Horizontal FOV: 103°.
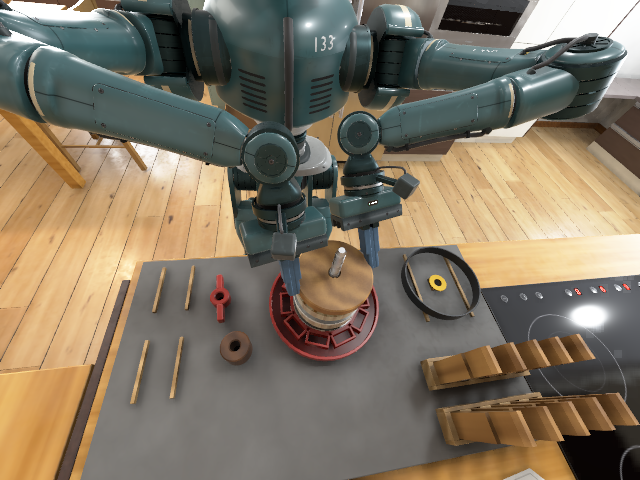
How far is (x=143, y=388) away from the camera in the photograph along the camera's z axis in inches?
17.12

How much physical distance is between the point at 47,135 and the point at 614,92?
4678 millimetres

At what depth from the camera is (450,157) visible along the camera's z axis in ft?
8.163

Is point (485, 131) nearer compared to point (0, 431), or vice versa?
point (485, 131)

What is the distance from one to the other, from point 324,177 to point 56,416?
798 millimetres

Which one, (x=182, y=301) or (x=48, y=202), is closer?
(x=182, y=301)

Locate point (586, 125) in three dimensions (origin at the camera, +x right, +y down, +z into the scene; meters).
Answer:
(3.284, -1.411, 3.118)

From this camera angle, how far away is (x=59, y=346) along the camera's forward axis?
1236 millimetres

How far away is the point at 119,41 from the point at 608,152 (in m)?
4.105

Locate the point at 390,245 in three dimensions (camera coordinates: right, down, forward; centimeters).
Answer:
(50.2, 3.9, 180.2)

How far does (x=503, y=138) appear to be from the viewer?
2694mm

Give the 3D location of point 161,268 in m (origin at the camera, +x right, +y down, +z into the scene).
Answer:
(-0.351, 0.063, 0.560)

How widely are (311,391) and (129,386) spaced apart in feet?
1.028

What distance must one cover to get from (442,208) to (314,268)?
1.957 m

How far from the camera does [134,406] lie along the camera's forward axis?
0.420 metres

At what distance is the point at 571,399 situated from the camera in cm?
36.6

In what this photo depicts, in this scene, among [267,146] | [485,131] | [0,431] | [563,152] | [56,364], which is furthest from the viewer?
[563,152]

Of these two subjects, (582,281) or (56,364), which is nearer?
(582,281)

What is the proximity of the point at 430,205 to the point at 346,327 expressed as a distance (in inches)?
72.86

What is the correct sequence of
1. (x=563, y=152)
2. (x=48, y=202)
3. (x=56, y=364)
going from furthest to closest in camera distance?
(x=563, y=152)
(x=48, y=202)
(x=56, y=364)

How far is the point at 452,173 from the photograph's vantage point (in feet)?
7.704

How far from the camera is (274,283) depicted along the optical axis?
21.15 inches

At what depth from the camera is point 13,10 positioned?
0.860 ft
